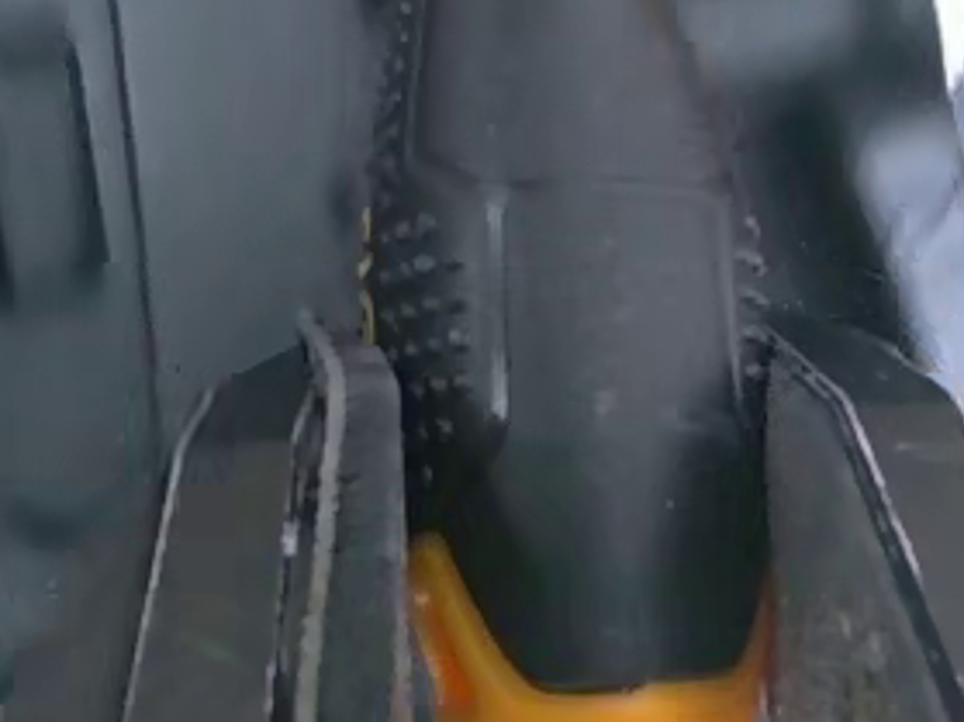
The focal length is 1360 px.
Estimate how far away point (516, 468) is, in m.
0.08
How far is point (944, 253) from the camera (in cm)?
12.1
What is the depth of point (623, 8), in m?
0.09
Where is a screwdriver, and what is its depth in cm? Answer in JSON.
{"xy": [561, 260], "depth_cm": 8.3}
